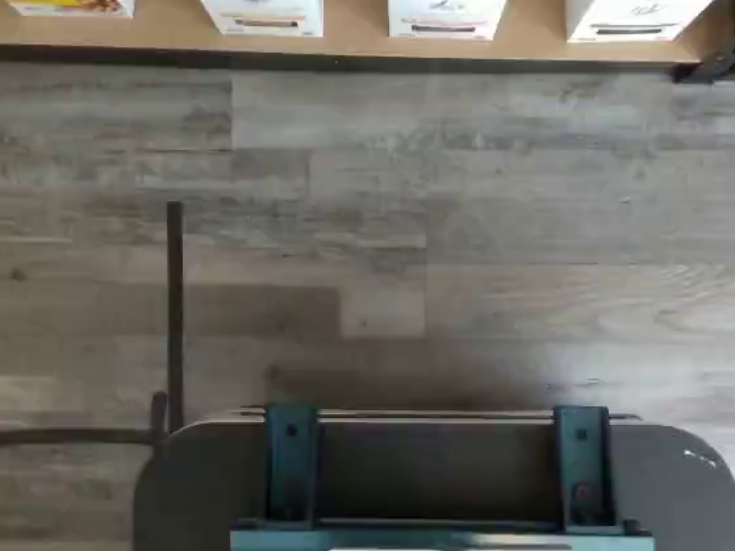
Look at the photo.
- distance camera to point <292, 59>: 973mm
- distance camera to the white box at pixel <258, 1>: 835mm
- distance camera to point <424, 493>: 626mm
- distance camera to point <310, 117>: 1004mm
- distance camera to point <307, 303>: 991mm
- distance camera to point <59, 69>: 1019mm
